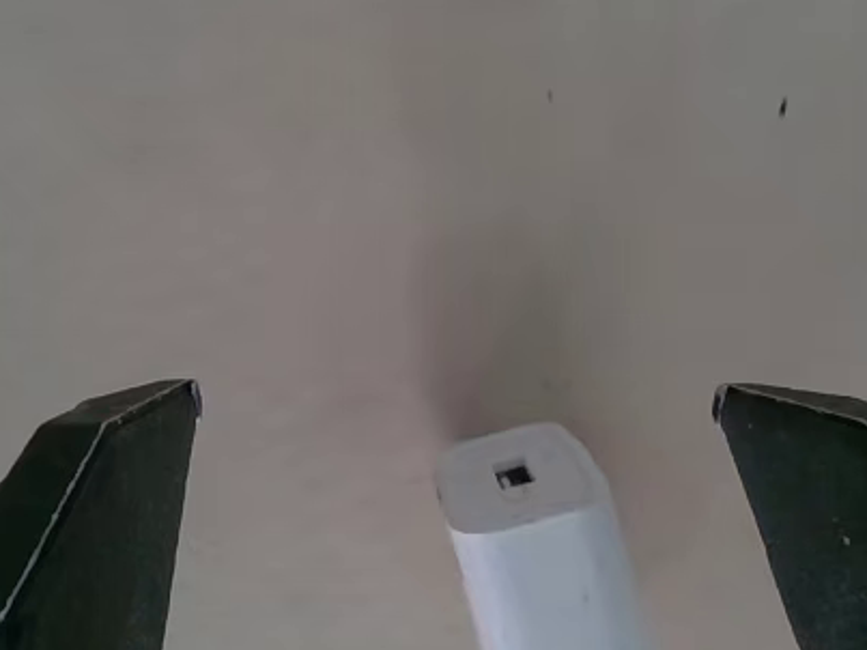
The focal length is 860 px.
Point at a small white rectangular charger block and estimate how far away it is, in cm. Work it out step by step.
Position in the image: (541, 608)
Edges: (477, 642), (637, 599)
Apparent size = √((637 - 477)² + (642 - 599)²) = 166 px
Real size ≈ 2.3 cm
Depth = focal length × real size / apparent size = 860 × 2.3 / 166 = 11.9 cm
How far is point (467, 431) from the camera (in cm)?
13.8
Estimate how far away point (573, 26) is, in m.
0.13
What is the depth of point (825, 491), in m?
0.08
